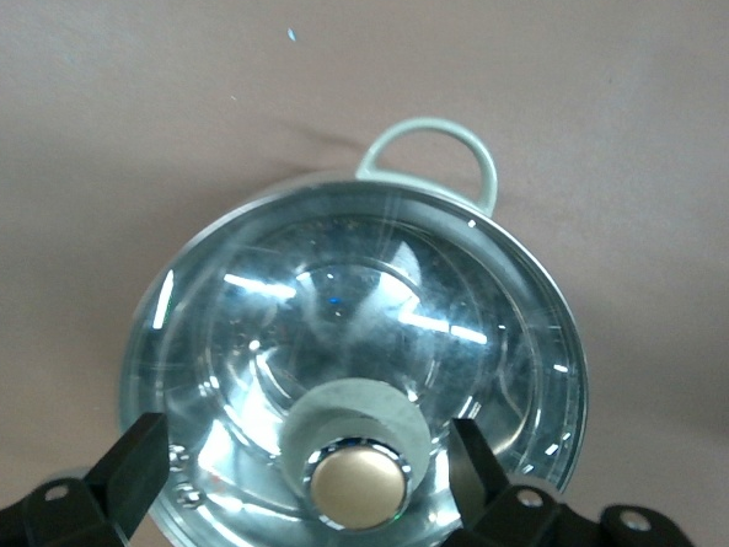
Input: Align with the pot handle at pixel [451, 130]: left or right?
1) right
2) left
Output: 1
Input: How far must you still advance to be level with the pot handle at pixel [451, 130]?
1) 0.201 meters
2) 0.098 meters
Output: 1
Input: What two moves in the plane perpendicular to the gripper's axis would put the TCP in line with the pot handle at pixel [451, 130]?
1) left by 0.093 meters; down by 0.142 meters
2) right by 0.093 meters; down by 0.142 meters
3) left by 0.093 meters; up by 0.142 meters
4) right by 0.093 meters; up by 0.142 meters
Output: 4
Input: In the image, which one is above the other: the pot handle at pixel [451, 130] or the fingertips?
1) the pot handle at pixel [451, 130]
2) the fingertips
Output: 1
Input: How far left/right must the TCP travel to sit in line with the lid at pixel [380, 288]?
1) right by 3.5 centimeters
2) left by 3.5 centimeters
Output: 1
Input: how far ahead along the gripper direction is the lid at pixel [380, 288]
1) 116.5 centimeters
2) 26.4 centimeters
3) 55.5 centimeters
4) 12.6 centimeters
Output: 4
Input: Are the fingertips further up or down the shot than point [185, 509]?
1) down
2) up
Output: 2
